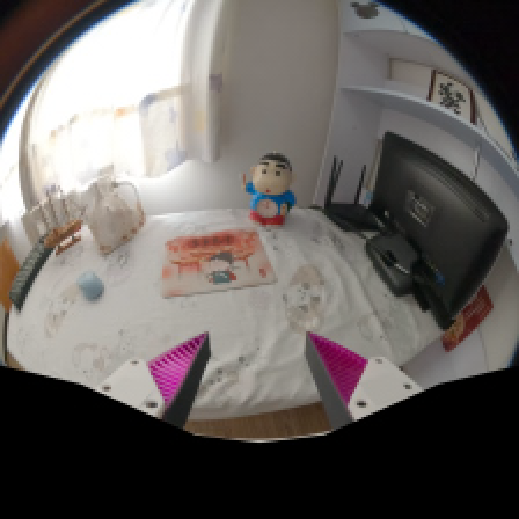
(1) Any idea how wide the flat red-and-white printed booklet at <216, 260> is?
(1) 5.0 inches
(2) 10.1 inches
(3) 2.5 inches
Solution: 2
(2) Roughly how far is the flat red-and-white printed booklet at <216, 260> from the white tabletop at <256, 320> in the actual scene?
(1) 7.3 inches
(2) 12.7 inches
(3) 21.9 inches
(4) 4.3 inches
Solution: 1
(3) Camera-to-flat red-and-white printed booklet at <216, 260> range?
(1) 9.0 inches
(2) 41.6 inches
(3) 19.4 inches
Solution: 3
